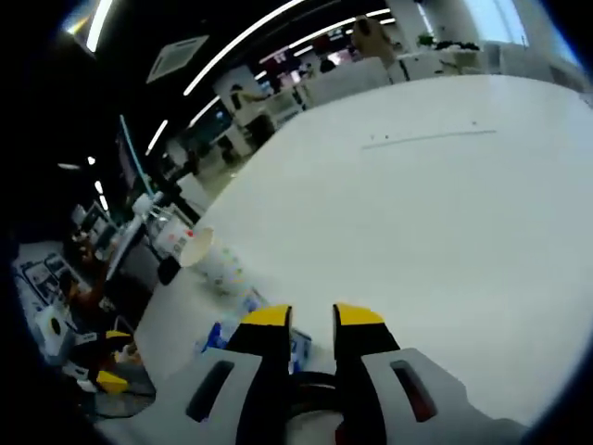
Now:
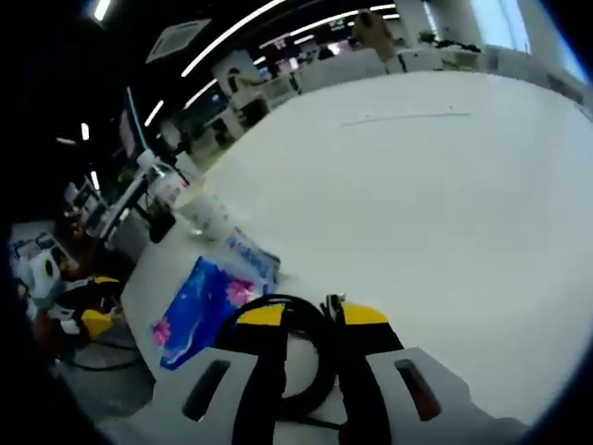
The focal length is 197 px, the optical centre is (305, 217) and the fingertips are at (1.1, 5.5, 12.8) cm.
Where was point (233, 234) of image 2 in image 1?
[250, 295]
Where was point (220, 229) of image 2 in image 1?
[235, 284]
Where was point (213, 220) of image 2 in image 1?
[226, 276]
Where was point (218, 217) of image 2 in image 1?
[231, 272]
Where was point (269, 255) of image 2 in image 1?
[299, 333]
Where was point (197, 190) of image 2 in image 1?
[205, 243]
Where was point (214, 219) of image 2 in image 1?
[227, 275]
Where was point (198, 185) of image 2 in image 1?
[206, 236]
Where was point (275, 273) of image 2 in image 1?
[307, 349]
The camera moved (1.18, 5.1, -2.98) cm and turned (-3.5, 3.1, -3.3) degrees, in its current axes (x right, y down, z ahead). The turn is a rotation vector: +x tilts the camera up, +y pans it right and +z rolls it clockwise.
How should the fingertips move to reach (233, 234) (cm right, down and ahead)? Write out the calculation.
In image 1: (250, 295)
Lens distortion: too large to triangulate
Depth: about 23.1 cm
Right of the camera: about -9.0 cm
Down from the camera: about 2.1 cm
Offset = (right, down, depth) - fingertips = (-9.0, 2.1, 23.1) - (1.1, 5.5, 12.8) = (-10.1, -3.4, 10.3) cm
If I closed now, would that point be between the fingertips? no
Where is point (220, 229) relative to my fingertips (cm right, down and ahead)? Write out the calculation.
In image 1: (235, 284)
Lens distortion: too large to triangulate
Depth: about 26.9 cm
Right of the camera: about -12.4 cm
Down from the camera: about 1.8 cm
Offset = (right, down, depth) - fingertips = (-12.4, 1.8, 26.9) - (1.1, 5.5, 12.8) = (-13.5, -3.7, 14.1) cm
If I closed now, would that point be between the fingertips? no
